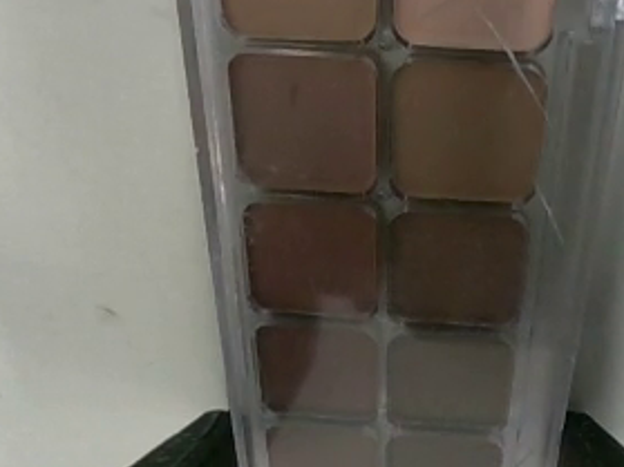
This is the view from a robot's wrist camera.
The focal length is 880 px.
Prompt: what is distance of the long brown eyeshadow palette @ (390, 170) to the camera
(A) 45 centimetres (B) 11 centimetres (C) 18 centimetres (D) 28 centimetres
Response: (B) 11 centimetres

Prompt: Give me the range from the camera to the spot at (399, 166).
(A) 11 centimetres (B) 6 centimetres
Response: (A) 11 centimetres

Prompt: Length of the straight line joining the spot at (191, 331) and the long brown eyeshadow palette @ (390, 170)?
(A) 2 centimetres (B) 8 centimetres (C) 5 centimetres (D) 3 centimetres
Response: (C) 5 centimetres

